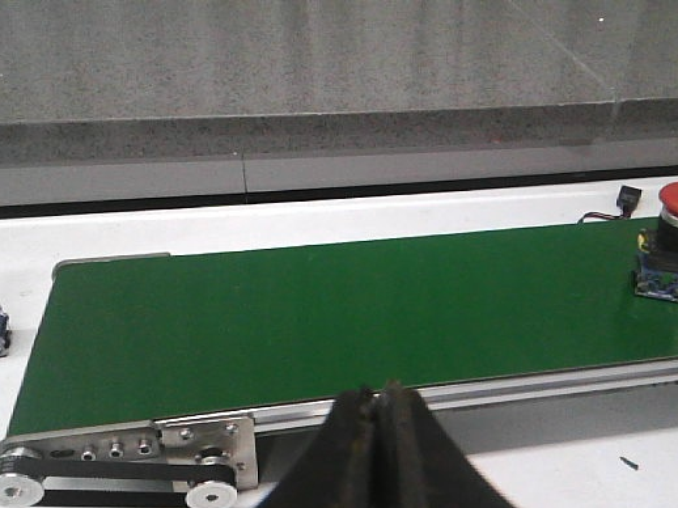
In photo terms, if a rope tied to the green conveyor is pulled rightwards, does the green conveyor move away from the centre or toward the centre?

toward the centre

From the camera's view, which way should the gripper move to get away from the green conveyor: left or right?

right

